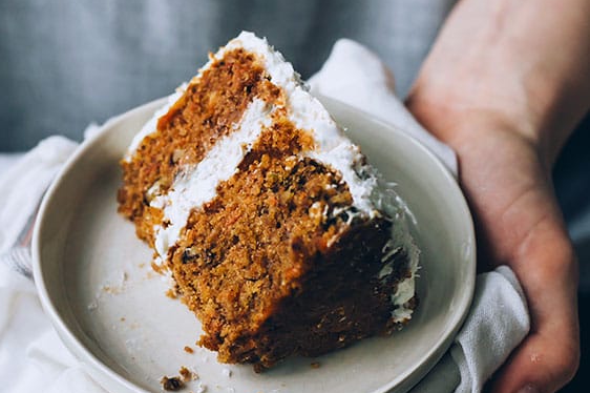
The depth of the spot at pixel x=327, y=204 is 515 millimetres.
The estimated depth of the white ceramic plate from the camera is 547 millimetres.
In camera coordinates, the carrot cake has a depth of 532 millimetres.
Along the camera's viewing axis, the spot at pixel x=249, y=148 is 552 millimetres out.
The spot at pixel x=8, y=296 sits 606 millimetres from the camera.
